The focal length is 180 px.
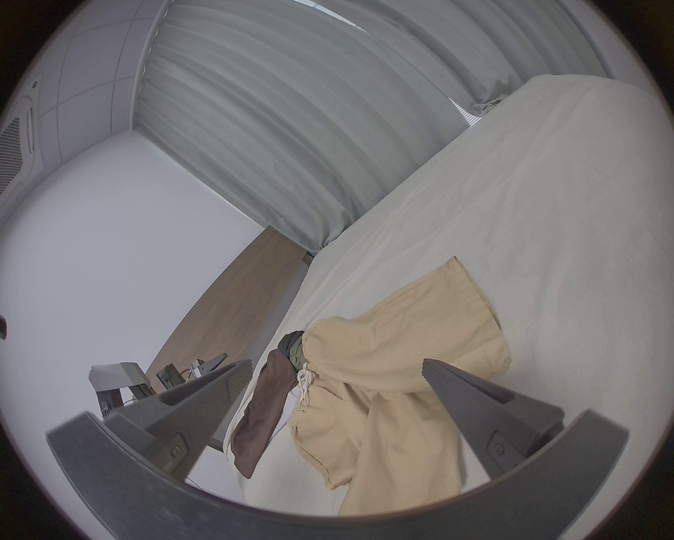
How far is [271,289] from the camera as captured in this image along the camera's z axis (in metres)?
1.196

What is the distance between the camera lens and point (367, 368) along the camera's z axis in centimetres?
28.1

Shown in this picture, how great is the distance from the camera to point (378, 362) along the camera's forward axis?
0.276 m

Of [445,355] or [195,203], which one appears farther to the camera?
[195,203]

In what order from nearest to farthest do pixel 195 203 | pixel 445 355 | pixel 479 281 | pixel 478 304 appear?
pixel 445 355, pixel 478 304, pixel 479 281, pixel 195 203

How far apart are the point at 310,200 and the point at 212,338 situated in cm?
106.4

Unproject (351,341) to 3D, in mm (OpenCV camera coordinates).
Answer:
(31, 148, 369)

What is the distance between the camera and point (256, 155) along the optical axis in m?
1.067

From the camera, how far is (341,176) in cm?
106.6

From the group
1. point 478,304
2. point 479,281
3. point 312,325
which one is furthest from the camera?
point 312,325

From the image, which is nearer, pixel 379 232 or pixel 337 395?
pixel 337 395

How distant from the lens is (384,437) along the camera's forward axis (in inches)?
7.64

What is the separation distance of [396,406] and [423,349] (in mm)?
96

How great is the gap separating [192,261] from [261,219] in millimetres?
630

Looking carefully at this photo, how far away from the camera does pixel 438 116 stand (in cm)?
68.2

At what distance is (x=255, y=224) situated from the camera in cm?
146.4

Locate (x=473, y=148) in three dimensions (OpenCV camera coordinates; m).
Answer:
(0.512, -0.460, 0.502)

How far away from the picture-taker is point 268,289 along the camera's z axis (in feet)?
3.882

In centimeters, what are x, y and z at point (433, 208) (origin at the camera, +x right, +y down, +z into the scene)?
(29.4, -18.9, 50.0)

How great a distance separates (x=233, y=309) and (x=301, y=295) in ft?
1.362

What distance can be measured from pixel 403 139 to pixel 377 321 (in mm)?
984

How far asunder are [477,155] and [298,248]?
1.324m

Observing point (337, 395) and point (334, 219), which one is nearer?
point (337, 395)
